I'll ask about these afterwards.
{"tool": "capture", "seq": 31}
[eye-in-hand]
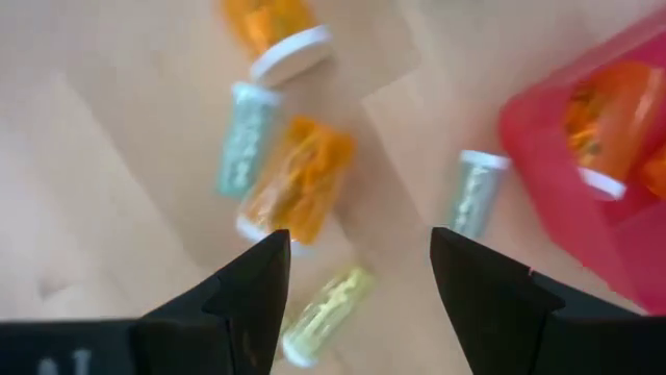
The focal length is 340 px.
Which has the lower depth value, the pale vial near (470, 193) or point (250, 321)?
point (250, 321)
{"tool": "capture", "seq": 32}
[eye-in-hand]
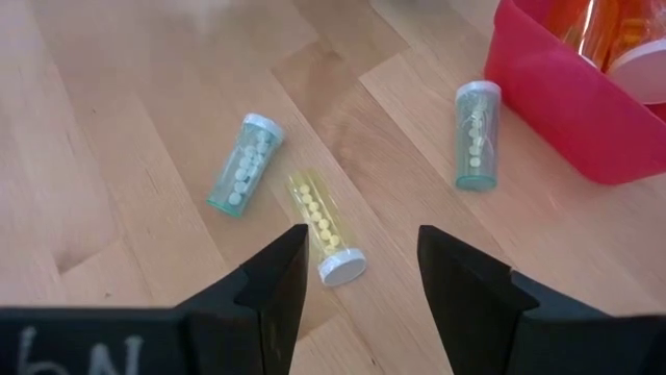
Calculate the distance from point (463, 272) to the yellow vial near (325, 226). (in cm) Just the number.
13.5
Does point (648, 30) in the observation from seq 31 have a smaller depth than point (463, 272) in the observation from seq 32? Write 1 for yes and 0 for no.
0
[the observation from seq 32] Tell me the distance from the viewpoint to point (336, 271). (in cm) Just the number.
18.3
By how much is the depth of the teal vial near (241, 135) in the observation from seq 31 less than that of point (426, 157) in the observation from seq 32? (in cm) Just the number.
3.0
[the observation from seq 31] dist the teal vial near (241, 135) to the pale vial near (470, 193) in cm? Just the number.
13.7
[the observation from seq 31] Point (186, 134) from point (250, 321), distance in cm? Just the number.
16.5
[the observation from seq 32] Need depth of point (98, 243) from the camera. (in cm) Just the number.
21.5
